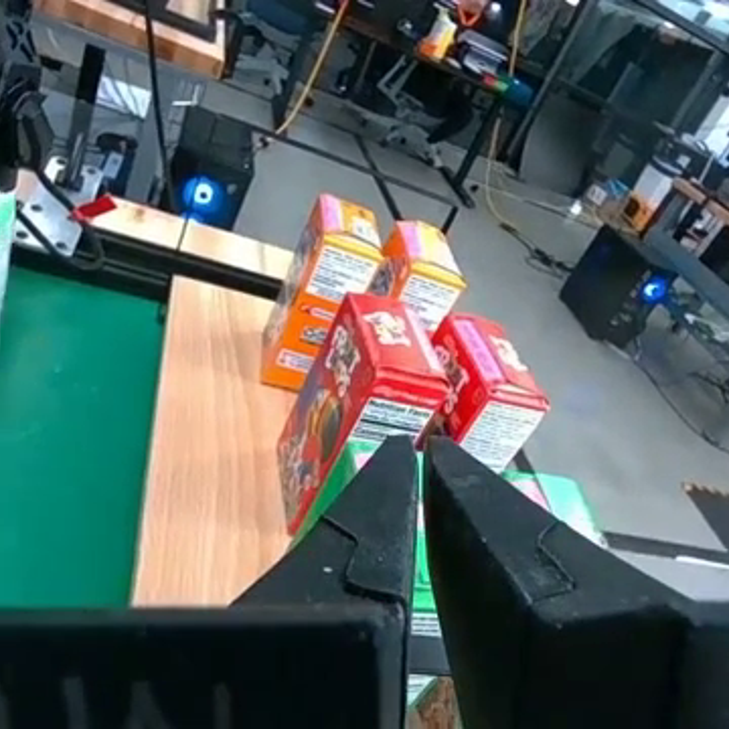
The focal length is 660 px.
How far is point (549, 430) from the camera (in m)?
2.442
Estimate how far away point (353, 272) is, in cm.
41.8
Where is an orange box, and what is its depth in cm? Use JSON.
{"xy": [339, 252], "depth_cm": 41.0}
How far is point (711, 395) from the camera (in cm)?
326.3
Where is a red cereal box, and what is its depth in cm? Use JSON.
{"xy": [497, 403], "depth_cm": 33.5}
